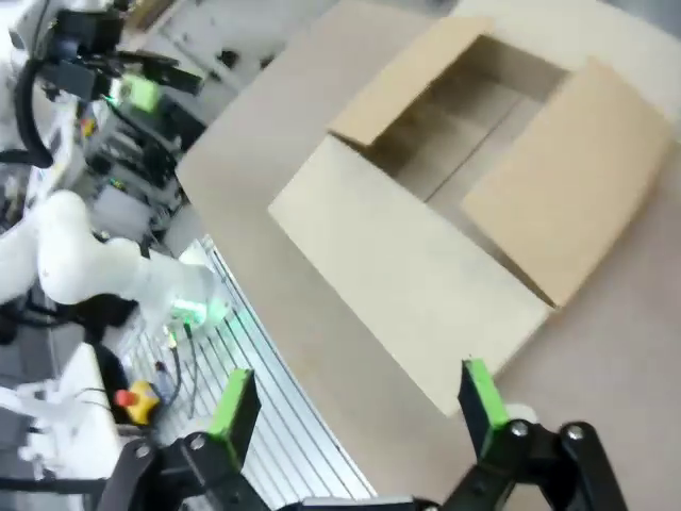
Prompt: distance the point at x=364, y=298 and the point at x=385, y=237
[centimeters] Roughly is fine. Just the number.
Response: 7

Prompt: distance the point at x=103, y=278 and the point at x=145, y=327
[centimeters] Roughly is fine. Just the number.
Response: 36

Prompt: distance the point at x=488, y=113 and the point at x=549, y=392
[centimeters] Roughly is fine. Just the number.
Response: 38

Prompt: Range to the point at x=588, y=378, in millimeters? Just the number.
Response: 337

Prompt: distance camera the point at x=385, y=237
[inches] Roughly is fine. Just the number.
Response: 16

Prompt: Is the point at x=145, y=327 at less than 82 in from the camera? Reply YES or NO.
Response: YES

